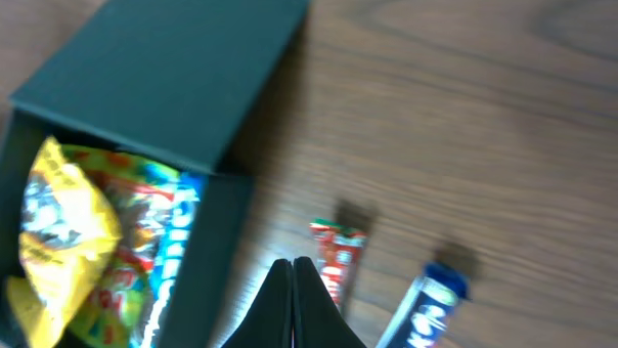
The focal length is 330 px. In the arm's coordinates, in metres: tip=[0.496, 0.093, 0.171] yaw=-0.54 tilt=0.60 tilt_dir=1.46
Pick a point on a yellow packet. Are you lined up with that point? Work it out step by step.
Yellow packet: pixel (71, 226)
Spot straight below the gripper: (346, 233)
Gap right in the image ≈ -0.224 m
Gap up in the image ≈ 0.000 m
Image right, in the arm's axes = (cos(yaw), sin(yaw)) = (cos(-0.54), sin(-0.54)) = (0.858, -0.514)
Image up, in the arm's axes = (-sin(yaw), cos(yaw)) = (0.514, 0.858)
Move = gap right × image right + gap up × image up = -0.224 × (0.858, -0.514) + 0.000 × (0.514, 0.858) = (-0.192, 0.115) m
Target = tip + move = (0.496, 0.093) + (-0.192, 0.115) = (0.304, 0.208) m
Length of the move = √((-0.192)² + 0.115²) = 0.224 m
Lined up (within 0.02 m)? 0.224 ≥ 0.02, so no
